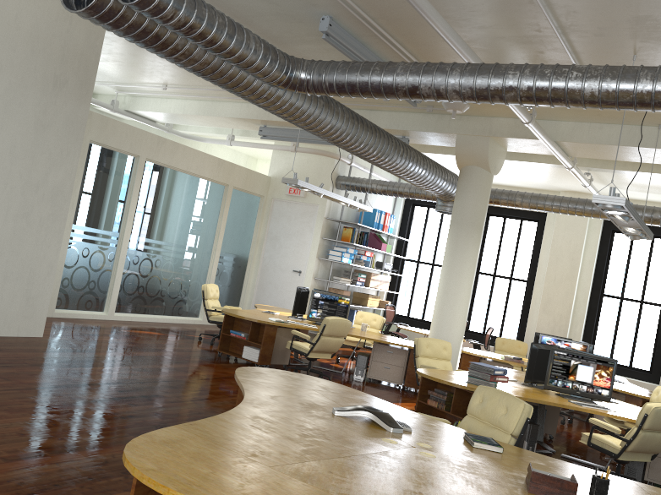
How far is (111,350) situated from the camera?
10004 mm

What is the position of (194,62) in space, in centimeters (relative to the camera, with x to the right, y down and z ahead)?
(-128, -176, 696)

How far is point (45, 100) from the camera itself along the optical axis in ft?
30.3

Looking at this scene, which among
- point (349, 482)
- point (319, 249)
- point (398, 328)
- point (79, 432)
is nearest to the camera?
point (349, 482)

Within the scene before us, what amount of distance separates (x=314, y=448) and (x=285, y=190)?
1324cm

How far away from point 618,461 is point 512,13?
4.74 meters

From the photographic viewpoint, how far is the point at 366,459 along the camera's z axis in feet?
13.4

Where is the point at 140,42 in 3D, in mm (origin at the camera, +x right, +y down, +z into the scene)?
(-1659, -1806, 6373)

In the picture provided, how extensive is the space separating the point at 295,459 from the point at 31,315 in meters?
7.01

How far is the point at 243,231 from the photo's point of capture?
54.9ft

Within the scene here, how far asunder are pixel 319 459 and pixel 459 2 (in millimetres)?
5075

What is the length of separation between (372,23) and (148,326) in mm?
7584

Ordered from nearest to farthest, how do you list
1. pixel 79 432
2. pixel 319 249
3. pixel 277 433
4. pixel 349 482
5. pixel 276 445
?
pixel 349 482 → pixel 276 445 → pixel 277 433 → pixel 79 432 → pixel 319 249

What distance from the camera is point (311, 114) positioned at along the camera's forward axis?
29.2 ft

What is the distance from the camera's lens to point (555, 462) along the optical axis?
526 centimetres

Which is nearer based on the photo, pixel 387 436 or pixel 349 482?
pixel 349 482

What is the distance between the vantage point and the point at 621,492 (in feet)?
15.8

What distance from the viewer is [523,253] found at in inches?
982

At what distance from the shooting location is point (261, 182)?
16941mm

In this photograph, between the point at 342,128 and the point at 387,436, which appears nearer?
the point at 387,436

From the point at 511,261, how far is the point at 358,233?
934 centimetres

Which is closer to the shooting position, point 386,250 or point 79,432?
point 79,432

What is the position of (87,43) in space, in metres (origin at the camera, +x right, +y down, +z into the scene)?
(-3.28, -2.77, 9.72)
